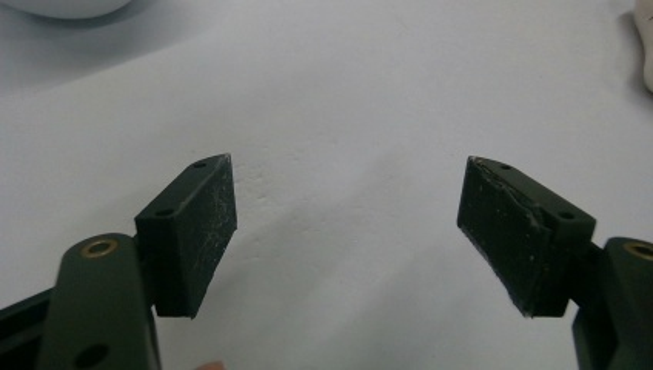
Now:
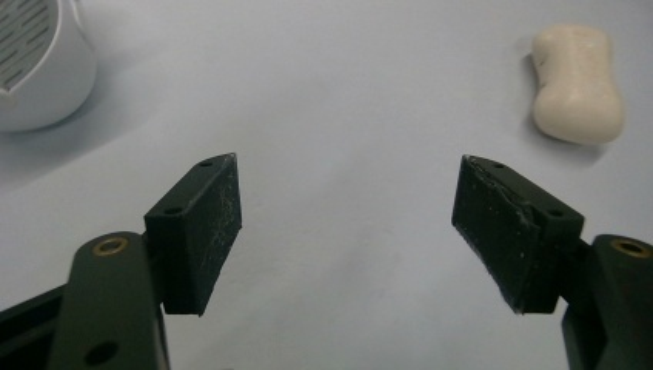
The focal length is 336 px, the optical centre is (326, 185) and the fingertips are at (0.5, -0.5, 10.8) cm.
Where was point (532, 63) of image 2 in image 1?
[632, 22]
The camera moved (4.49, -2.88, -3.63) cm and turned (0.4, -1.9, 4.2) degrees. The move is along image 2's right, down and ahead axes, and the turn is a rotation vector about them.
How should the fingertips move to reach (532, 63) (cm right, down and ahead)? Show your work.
Same point in image 1: (632, 22)
Lens distortion: small
With the camera's turn undone = (632, 22) rotated by (-0.4, 1.9, -4.2) degrees = (639, -3)
Parallax in x = 639 - 532 = 107 px
Pixels from centre = 639 - 326 = 313 px
Depth = (focal length * move right - pixels from centre * move ahead) / parallax = (336 * 4.49 - 313 * (-3.63)) / 107 = (1508.64 - (-1136.19)) / 107 = 2644.83 / 107 = 24.7 cm
Right of the camera: about 15.3 cm
Down from the camera: about -9.1 cm
From the fingertips = (right, down, depth) - fingertips = (15.3, -9.1, 24.7) - (0.5, -0.5, 10.8) = (14.8, -8.6, 13.9) cm
Between the fingers? no
